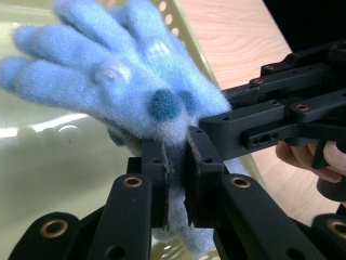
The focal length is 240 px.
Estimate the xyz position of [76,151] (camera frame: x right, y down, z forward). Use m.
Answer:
(-0.082, 0.018, 0.193)

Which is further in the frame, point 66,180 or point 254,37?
point 254,37

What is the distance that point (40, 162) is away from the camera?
173 millimetres

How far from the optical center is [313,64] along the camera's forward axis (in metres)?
0.158

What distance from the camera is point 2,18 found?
190 millimetres

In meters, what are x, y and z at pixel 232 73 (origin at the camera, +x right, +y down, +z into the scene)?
(0.097, -0.094, 0.400)

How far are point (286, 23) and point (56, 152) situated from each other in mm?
720

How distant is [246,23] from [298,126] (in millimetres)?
467

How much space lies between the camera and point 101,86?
85 millimetres

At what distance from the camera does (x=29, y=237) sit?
0.160 ft

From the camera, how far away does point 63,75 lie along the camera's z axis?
82mm

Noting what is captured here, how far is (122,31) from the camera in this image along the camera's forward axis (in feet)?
0.319

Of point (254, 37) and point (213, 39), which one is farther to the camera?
point (254, 37)

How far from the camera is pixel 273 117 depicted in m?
0.118

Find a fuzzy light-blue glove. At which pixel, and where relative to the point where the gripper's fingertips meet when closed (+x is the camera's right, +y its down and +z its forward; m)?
(122, 76), offset (-0.018, -0.028, -0.027)

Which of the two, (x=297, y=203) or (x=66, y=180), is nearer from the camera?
(x=66, y=180)

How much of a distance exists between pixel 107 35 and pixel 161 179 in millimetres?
61

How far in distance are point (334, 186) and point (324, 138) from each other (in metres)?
0.088
